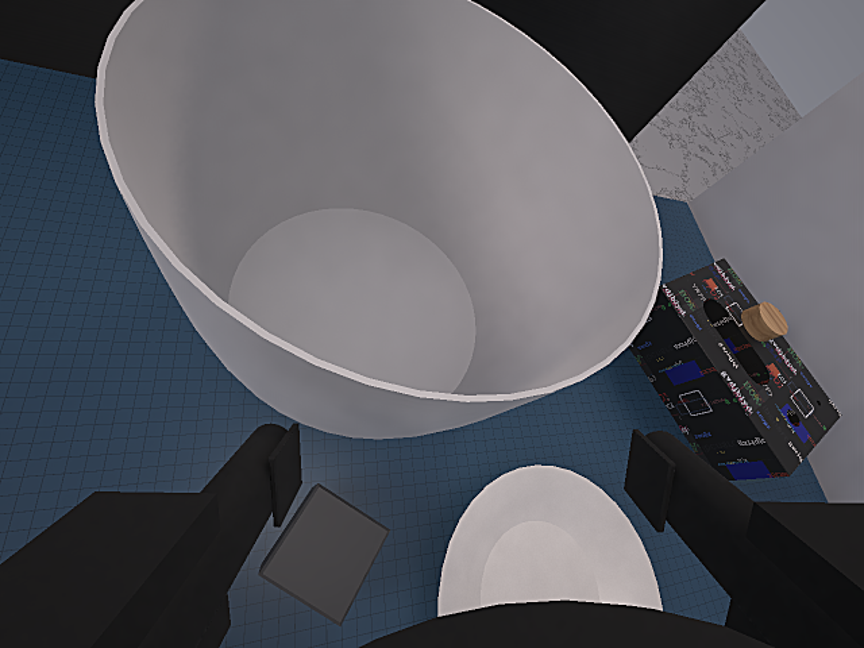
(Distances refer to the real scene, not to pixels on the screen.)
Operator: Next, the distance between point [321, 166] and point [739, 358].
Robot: 0.400 m
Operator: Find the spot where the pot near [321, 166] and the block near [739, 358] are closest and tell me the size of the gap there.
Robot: 0.138 m
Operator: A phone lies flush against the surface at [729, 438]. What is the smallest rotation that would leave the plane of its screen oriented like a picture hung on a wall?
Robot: 0°
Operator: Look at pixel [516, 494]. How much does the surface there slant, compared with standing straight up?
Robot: 58°
